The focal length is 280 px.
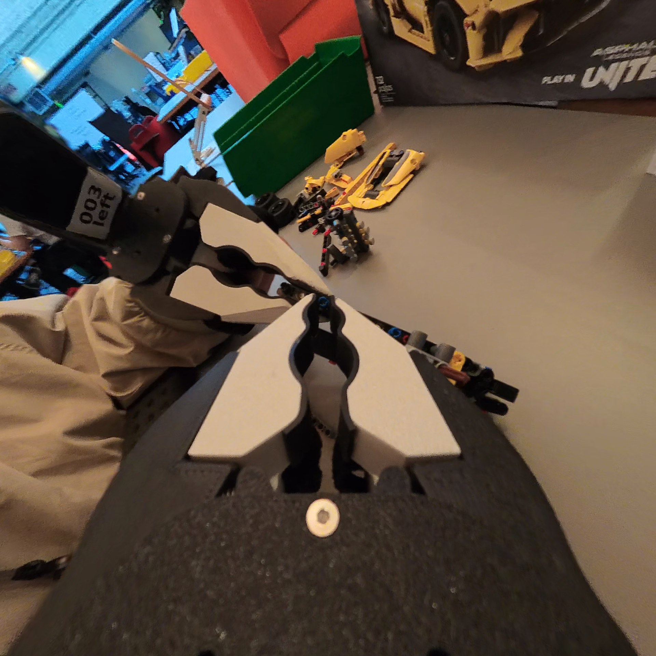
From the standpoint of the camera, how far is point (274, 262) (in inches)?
6.24

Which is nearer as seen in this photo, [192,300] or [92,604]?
[92,604]

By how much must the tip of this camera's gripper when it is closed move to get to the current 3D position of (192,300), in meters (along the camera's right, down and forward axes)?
(-0.082, -0.002, 0.017)

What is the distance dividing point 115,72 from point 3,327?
6638 mm

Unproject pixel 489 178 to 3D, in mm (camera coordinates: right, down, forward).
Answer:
(166, -154, 284)

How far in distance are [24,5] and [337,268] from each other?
22.181ft

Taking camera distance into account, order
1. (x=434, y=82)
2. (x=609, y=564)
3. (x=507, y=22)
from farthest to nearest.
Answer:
(x=434, y=82) > (x=507, y=22) > (x=609, y=564)

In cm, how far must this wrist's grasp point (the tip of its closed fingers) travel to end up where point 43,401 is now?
34.1

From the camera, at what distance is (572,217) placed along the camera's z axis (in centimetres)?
22.0

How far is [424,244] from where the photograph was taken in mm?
280

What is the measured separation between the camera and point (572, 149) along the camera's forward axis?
253 mm

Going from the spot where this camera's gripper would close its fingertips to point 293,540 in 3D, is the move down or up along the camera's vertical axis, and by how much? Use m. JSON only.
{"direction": "down", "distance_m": 0.051}

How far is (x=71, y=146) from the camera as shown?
4383 mm

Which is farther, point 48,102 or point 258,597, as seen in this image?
point 48,102

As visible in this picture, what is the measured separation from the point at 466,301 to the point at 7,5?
271.52 inches

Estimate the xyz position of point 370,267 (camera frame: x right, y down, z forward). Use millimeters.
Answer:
(46, -66, 299)

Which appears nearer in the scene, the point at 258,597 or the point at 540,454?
the point at 258,597

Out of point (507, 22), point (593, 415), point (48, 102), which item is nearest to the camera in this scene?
point (593, 415)

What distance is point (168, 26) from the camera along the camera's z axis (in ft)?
14.26

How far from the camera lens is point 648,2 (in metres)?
0.20

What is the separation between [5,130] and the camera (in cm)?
11.6

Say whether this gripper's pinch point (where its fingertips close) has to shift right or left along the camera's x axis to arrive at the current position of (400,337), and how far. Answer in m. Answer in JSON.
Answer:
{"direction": "right", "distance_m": 0.039}

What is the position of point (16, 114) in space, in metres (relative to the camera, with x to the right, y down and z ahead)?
(-0.133, -0.091, 0.117)

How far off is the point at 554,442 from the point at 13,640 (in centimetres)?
39.5

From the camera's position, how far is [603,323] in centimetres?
17.4

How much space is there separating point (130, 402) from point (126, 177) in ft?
19.29

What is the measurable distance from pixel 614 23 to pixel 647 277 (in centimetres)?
22.3
